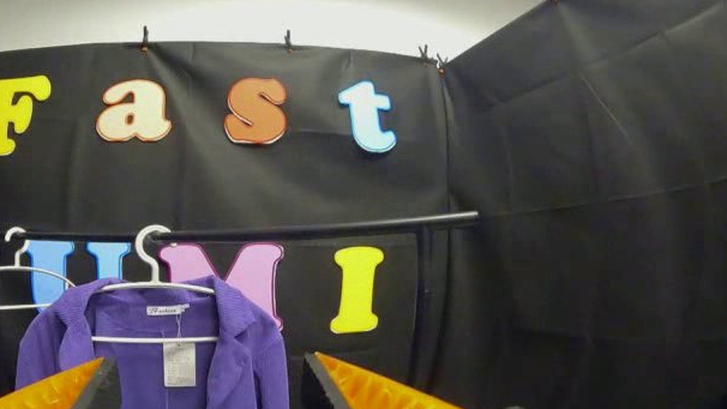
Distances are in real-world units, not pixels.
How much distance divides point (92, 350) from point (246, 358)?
0.699 feet

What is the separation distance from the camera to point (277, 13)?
164.8 centimetres

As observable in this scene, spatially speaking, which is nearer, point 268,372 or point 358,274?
point 268,372

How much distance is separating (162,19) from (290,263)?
138.6 centimetres

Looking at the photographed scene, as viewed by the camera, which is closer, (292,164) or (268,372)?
(268,372)

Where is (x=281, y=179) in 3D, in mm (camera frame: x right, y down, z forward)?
(-242, -84, 1115)

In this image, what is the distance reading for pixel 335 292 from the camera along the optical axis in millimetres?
1098

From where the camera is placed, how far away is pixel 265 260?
102.8 centimetres

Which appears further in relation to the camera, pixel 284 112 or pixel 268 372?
pixel 284 112

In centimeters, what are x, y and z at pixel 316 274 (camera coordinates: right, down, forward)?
(-12.8, 22.5, 108.2)

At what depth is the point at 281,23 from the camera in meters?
1.64

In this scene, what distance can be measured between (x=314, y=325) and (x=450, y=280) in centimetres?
46.8

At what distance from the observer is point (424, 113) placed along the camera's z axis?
138.4cm

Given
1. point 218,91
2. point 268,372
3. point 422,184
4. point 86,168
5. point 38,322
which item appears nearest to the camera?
point 38,322

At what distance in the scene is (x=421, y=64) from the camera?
1478 mm

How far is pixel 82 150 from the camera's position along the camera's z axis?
86.4cm

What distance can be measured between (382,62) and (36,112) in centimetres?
124.3

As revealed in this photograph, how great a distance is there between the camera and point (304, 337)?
103.9 centimetres

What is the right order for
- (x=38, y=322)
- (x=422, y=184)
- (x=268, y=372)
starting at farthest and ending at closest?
(x=422, y=184) → (x=268, y=372) → (x=38, y=322)

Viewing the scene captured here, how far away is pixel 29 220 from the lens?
29.93 inches

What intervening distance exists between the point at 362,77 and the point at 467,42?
1226mm

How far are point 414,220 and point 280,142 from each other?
0.81 m

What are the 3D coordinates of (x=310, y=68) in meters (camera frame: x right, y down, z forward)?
(-0.159, -0.529, 1.251)
